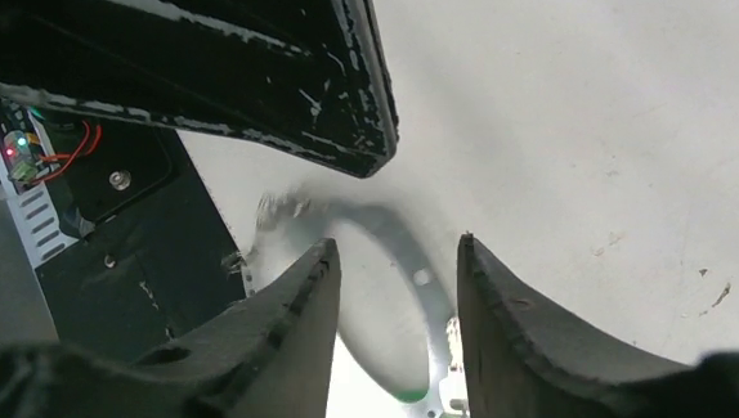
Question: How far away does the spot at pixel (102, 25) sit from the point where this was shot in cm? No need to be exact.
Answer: 9 centimeters.

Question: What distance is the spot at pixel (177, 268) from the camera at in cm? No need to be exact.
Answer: That's 37 centimeters.

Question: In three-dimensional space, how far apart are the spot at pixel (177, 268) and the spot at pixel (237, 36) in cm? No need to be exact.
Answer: They're about 31 centimeters apart.

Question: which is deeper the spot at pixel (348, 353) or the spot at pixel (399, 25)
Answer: The farther one is the spot at pixel (399, 25).

